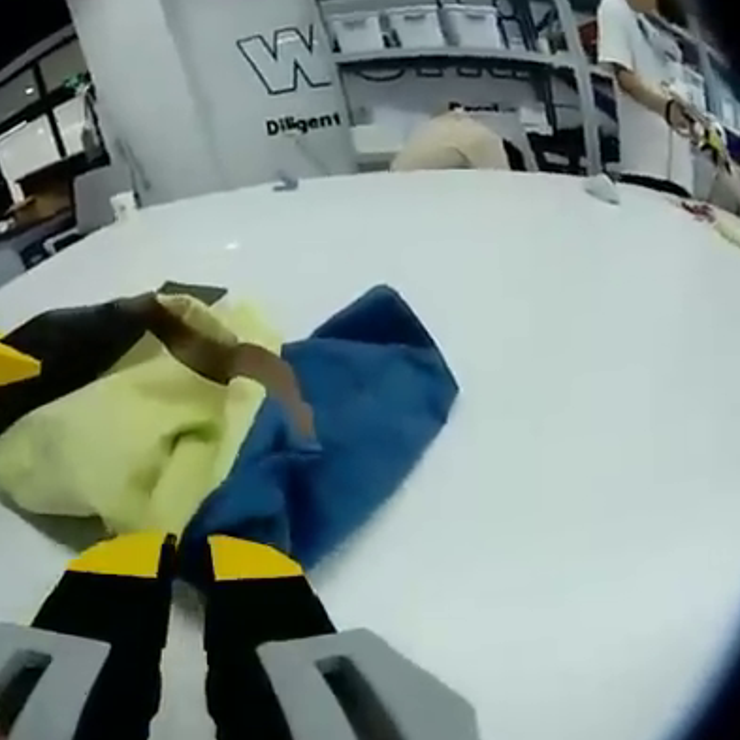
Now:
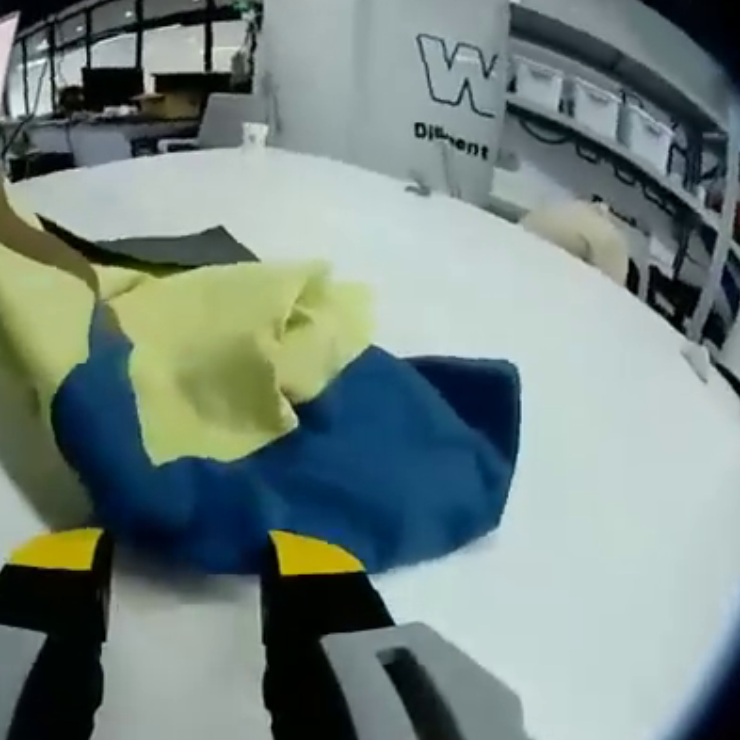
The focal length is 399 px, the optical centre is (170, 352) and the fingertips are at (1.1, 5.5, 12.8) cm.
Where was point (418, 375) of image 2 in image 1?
[325, 339]
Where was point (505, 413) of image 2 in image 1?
[404, 320]
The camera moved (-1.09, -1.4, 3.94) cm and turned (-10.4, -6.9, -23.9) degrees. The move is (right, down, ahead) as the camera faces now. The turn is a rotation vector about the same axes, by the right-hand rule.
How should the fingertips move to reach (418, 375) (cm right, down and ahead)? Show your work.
Same point in image 1: (325, 339)
Lens distortion: too large to triangulate
Depth by eye: about 18.6 cm
Right of the camera: about 13.5 cm
Down from the camera: about 1.2 cm
From the fingertips = (right, down, depth) - fingertips = (13.5, 1.2, 18.6) - (1.1, 5.5, 12.8) = (12.4, -4.3, 5.8) cm
Between the fingers? no
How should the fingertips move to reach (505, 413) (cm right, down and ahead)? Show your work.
Same point in image 1: (404, 320)
Lens distortion: too large to triangulate
Depth by eye: about 16.2 cm
Right of the camera: about 18.7 cm
Down from the camera: about 3.4 cm
From the fingertips = (right, down, depth) - fingertips = (18.7, 3.4, 16.2) - (1.1, 5.5, 12.8) = (17.6, -2.1, 3.4) cm
Between the fingers? no
